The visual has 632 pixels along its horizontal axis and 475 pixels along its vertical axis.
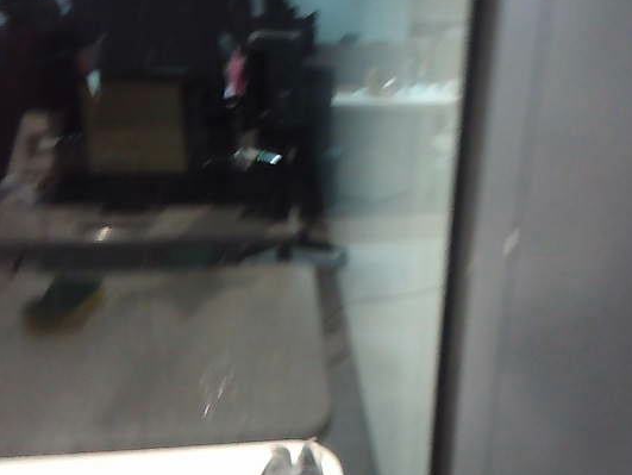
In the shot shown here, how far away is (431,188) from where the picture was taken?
497 mm

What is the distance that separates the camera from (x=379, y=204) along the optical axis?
50.0 centimetres

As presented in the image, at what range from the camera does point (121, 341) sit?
0.509 m

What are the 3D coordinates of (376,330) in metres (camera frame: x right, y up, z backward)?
(0.061, -0.093, -0.536)

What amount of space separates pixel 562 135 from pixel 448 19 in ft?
0.439

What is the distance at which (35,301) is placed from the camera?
48.9cm

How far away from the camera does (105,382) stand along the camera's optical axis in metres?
0.521

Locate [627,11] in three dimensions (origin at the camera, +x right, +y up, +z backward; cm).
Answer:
(23.5, 17.1, -39.7)

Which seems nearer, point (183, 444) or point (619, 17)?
point (619, 17)

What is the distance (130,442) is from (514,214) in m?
0.423

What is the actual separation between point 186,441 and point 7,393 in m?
0.168

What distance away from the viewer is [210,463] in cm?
52.0

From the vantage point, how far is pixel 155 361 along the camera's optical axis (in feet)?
1.704

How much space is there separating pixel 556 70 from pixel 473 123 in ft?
0.239

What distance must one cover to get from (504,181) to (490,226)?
0.040 meters

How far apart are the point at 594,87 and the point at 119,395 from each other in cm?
49.8

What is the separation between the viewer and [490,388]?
20.07 inches

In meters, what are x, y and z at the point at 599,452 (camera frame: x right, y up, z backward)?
(0.292, -0.222, -0.545)

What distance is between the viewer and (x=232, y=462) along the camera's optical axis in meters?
0.522
